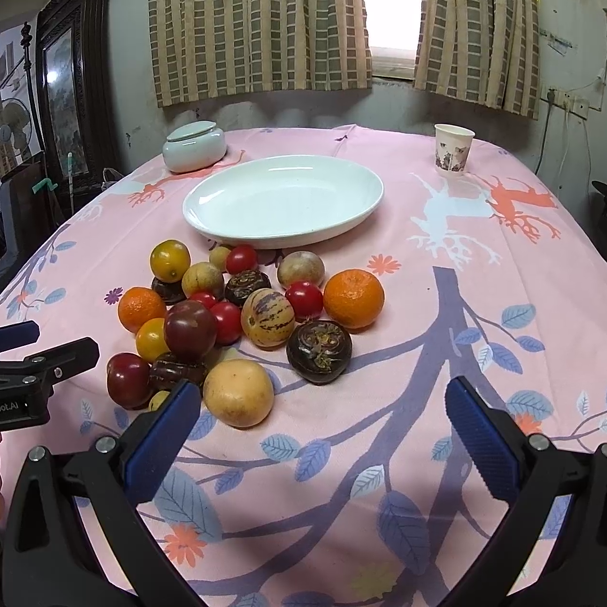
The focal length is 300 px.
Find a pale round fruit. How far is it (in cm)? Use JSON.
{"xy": [267, 319], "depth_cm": 19.9}
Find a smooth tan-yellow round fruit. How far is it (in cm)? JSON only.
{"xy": [238, 391], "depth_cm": 16.4}
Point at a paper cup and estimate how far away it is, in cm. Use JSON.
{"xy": [454, 140], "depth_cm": 40.3}
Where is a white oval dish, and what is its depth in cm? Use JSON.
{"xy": [291, 200], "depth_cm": 37.9}
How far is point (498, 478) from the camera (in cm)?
6.2
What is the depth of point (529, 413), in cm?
16.3
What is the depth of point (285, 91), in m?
0.959
